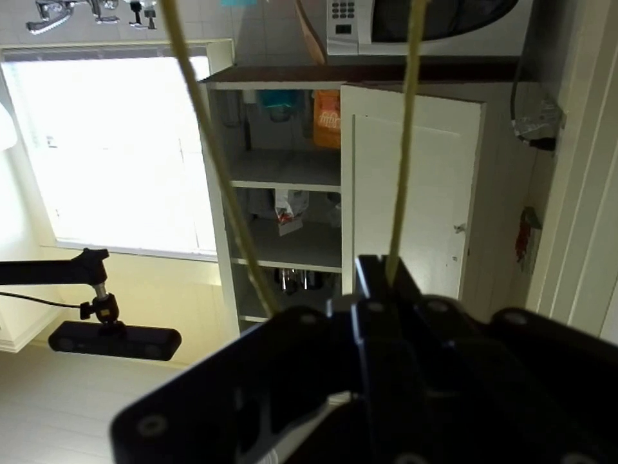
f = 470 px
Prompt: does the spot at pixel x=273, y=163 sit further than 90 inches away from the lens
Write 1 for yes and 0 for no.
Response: 0

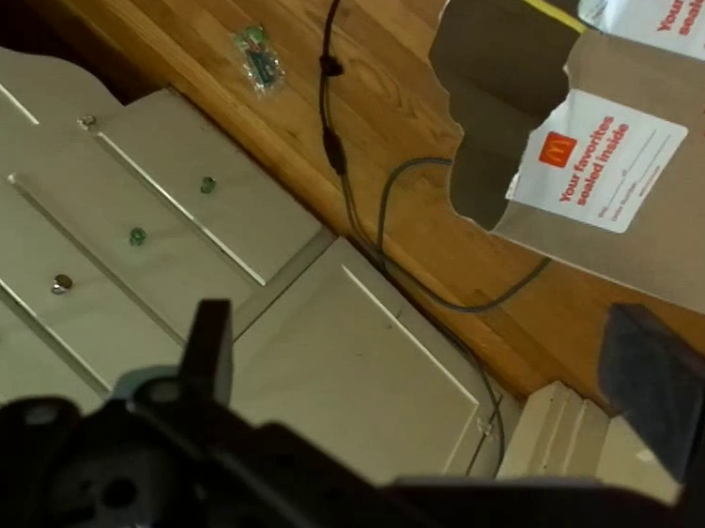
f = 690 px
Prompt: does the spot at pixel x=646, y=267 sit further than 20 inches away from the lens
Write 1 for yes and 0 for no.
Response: 0

